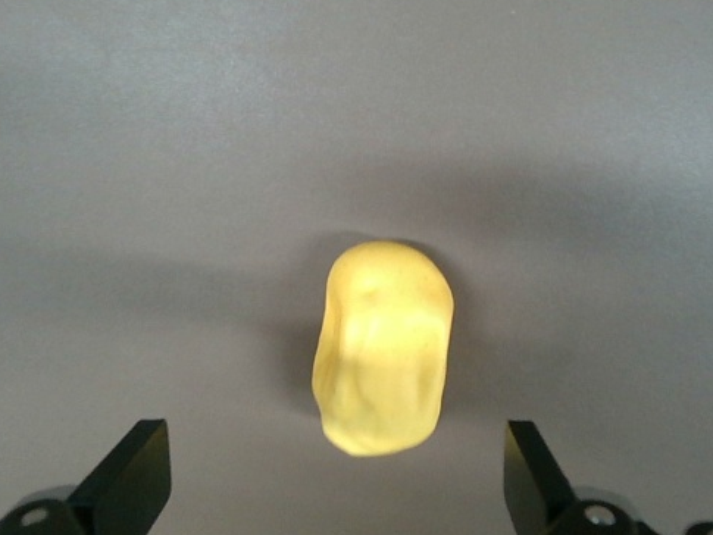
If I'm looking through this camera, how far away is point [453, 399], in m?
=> 0.273 m
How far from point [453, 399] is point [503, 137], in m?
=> 0.124 m
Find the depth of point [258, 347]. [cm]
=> 27.4 cm
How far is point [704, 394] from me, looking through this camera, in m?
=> 0.265 m
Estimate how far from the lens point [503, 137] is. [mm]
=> 245 mm
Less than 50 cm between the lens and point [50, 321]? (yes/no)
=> yes
